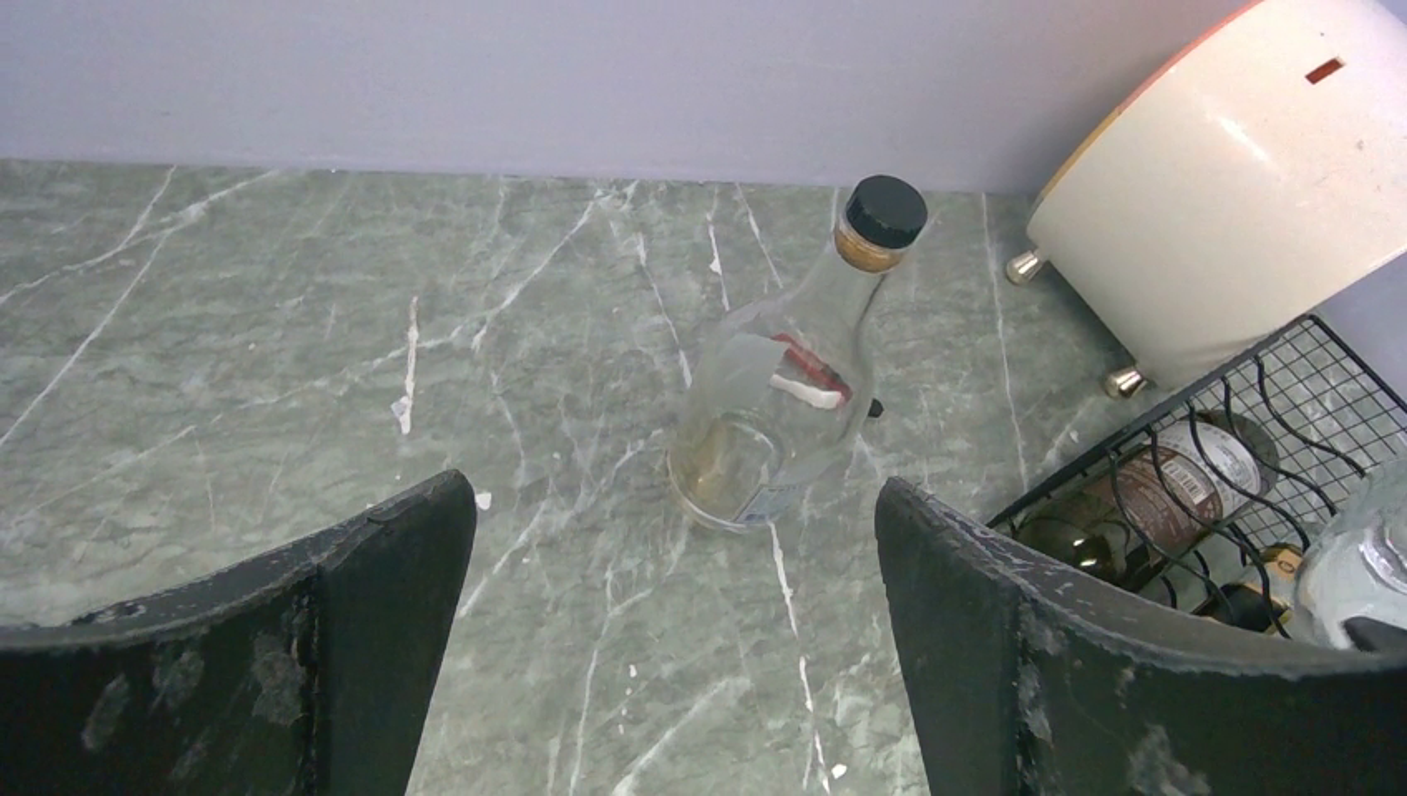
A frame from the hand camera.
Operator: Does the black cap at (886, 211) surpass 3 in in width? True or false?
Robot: False
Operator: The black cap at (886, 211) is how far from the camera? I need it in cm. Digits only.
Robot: 25.7
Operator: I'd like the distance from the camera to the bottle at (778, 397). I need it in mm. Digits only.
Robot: 340
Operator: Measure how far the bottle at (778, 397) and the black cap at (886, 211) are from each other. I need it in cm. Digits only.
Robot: 11.1
